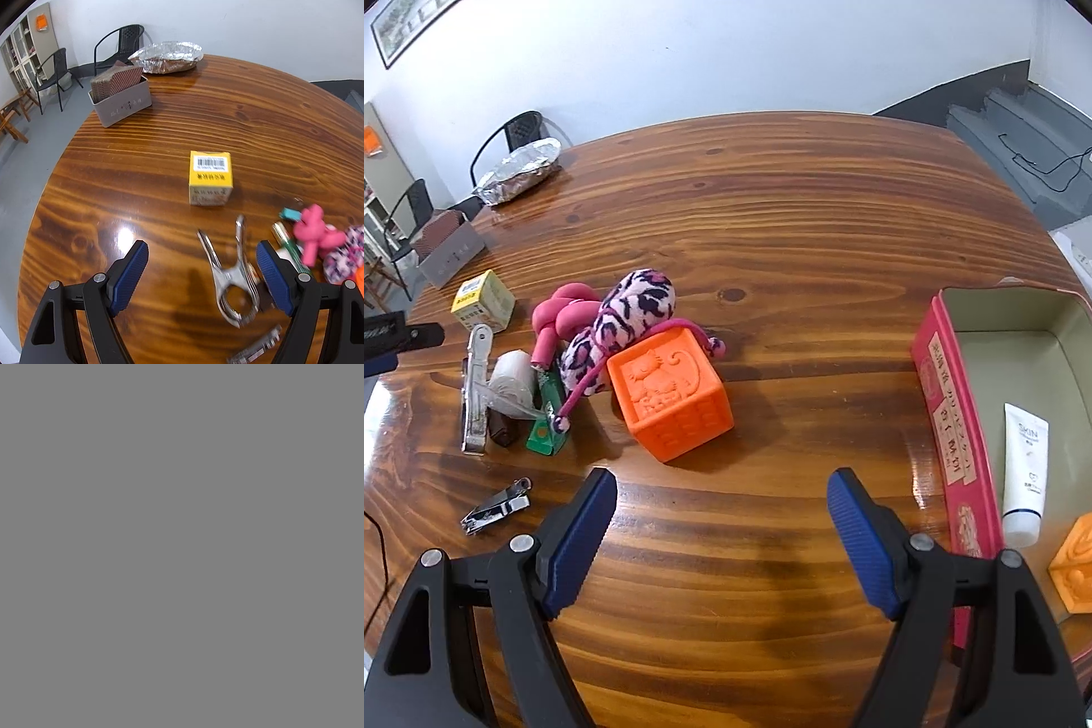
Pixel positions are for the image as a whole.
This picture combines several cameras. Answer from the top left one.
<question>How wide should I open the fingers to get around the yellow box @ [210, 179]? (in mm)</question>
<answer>about 45 millimeters</answer>
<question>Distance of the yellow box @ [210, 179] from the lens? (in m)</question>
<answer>about 0.173 meters</answer>
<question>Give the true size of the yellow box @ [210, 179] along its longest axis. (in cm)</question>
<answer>about 6.4 centimeters</answer>
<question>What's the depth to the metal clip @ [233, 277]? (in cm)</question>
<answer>about 15.2 centimeters</answer>
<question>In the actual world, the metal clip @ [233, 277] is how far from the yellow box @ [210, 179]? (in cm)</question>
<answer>about 10.0 centimeters</answer>
